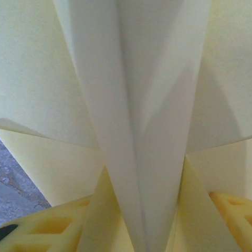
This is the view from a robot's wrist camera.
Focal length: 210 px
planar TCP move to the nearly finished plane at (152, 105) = Left: 0 cm, up: 5 cm
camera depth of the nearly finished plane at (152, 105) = 6 cm
